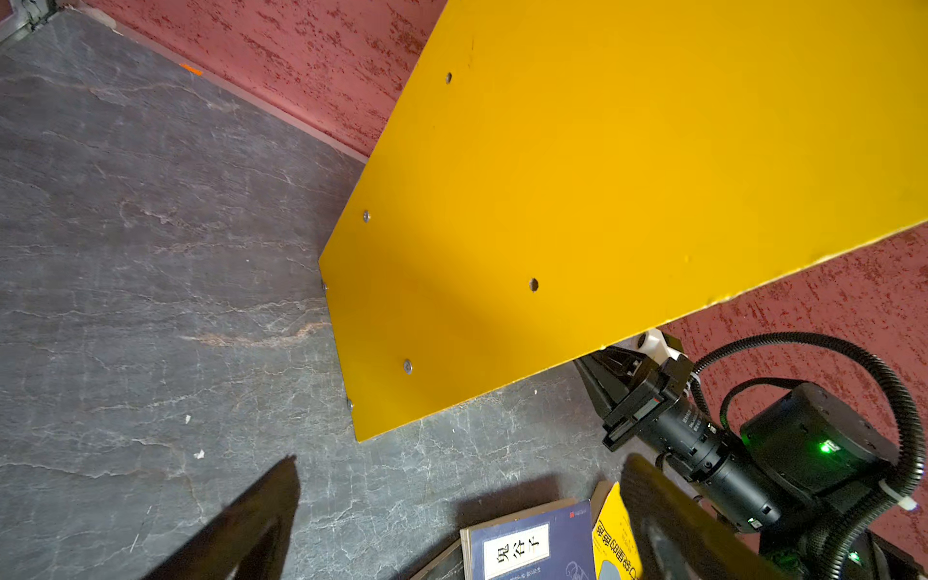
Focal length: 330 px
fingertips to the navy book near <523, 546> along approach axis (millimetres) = 139
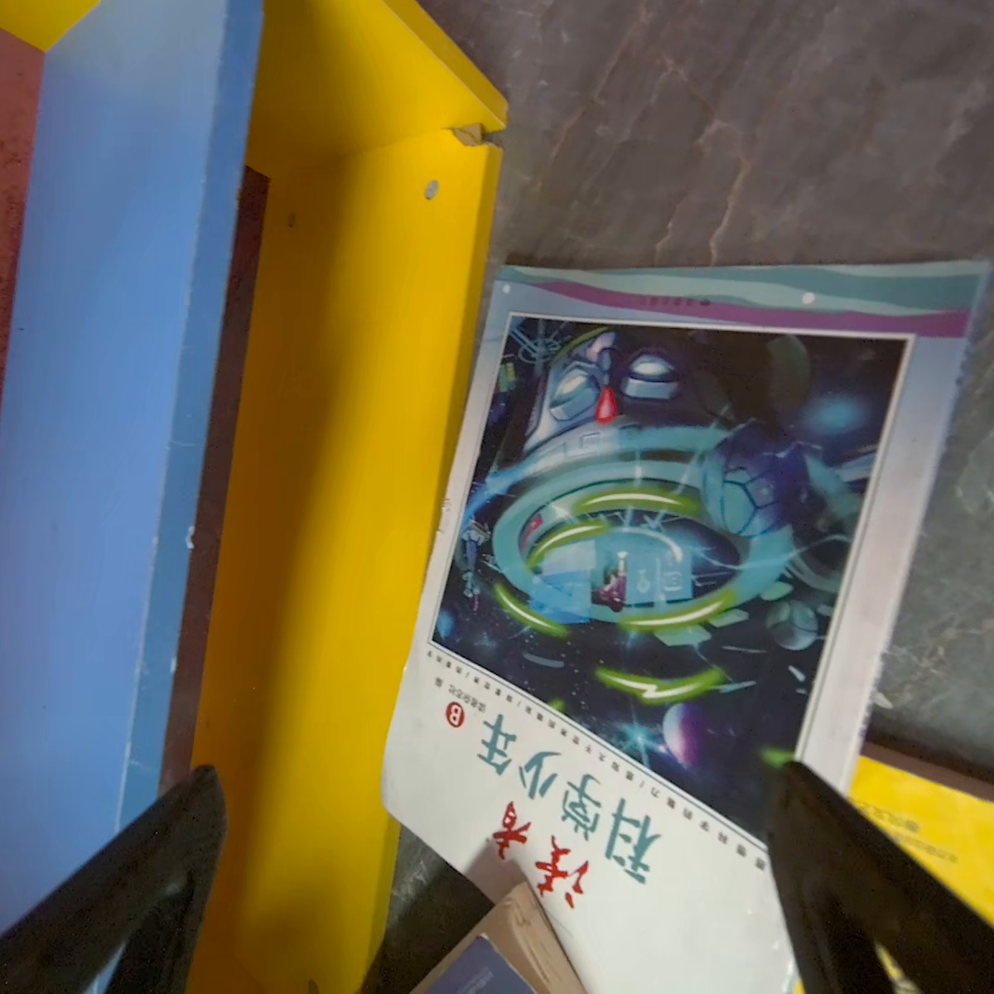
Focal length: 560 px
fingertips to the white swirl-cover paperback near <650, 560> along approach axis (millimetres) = 121
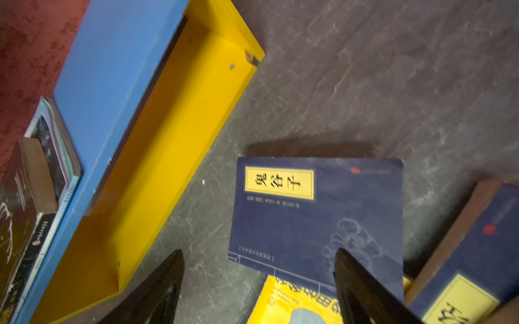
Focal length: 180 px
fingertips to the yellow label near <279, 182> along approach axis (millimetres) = 126
